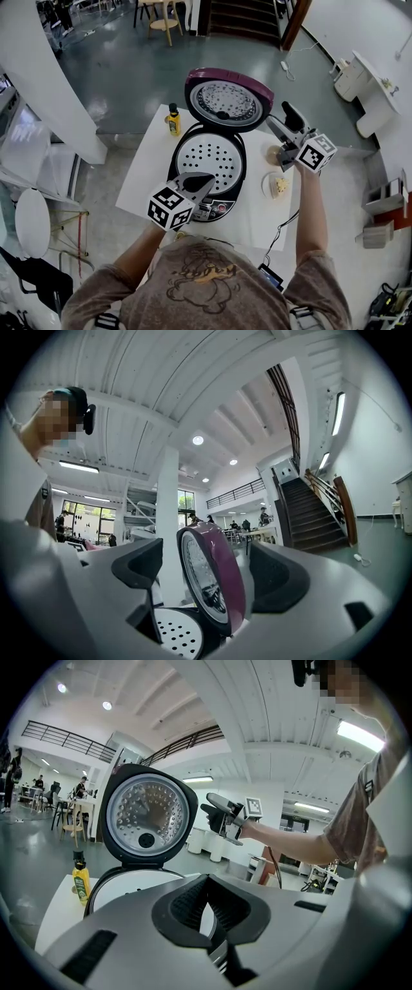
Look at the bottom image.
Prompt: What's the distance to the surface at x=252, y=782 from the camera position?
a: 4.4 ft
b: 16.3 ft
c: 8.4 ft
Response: c

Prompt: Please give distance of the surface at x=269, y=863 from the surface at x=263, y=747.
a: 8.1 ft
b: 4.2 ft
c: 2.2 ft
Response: a

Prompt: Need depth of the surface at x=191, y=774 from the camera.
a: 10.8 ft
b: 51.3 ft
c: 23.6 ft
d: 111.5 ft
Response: a

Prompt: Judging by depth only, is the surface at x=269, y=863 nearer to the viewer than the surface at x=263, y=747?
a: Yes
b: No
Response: b

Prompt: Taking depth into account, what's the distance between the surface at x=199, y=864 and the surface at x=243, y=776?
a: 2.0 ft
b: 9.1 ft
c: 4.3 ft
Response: b

